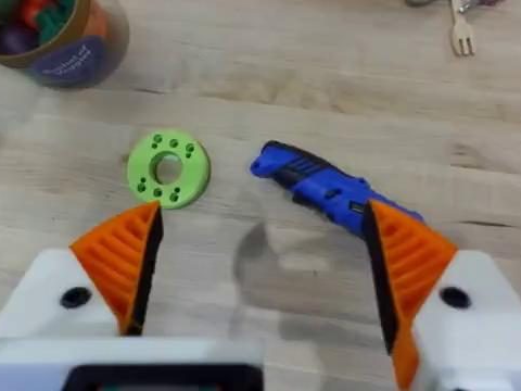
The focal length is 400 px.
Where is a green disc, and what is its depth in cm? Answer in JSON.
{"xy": [167, 142], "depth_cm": 44.0}
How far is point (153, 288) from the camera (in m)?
0.44
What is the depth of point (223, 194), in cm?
44.8
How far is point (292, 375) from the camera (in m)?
0.41
